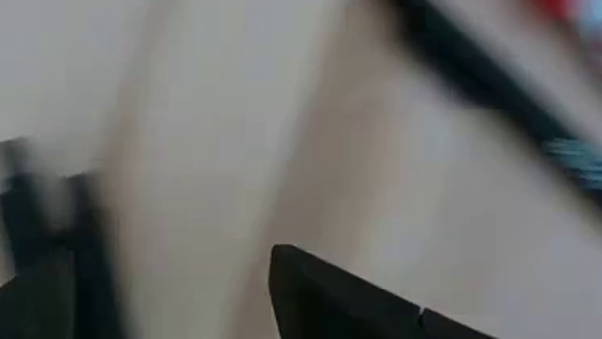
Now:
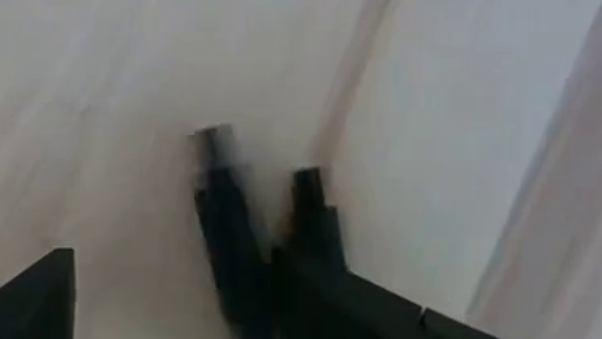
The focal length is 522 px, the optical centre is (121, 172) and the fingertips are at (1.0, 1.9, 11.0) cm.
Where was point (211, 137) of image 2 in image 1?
[11, 149]
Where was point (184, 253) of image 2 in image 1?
out of view
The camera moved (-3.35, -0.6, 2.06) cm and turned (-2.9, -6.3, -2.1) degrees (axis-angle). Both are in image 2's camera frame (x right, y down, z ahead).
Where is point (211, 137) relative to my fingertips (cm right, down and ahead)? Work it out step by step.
Match in image 1: (11, 149)
Lens distortion: small
Without the rotation = (11, 149) rotated by (2.9, 6.3, 2.1) degrees = (71, 120)
Disparity in x = 71 − 211 = -140 px
Pixels from centre = 71 − 121 = -50 px
Depth = (focal length × move right − pixels from centre × move ahead) / disparity = (522 × (-3.35) − (-50) × 2.06) / (-140) = (-1748.7 − (-103)) / (-140) = -1645.7 / (-140) = 11.8 cm
Right of the camera = (x − centre x) × depth / focal length = (211 − 121) × 11.8 / 522 = 2.0 cm
Down from the camera = (y − centre y) × depth / focal length = (137 − 172) × 11.8 / 522 = -0.8 cm
From the fingertips = (right, down, depth) − fingertips = (2.0, -0.8, 11.8) − (1.0, 1.9, 11.0) = (1.0, -2.7, 0.8) cm
Would the fingertips close on that exact spot? no
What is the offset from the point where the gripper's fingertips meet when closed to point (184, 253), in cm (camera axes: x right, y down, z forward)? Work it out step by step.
Match in image 1: out of view, so can't triangulate
Depth by eye ≈ 11.5 cm
Right of the camera = (x − centre x) × depth / focal length = (184 − 121) × 11.5 / 522 = 1.4 cm
Down from the camera = (y − centre y) × depth / focal length = (253 − 172) × 11.5 / 522 = 1.8 cm
From the fingertips = (right, down, depth) − fingertips = (1.4, 1.8, 11.5) − (1.0, 1.9, 11.0) = (0.4, -0.1, 0.5) cm
Would the fingertips close on that exact spot? maybe
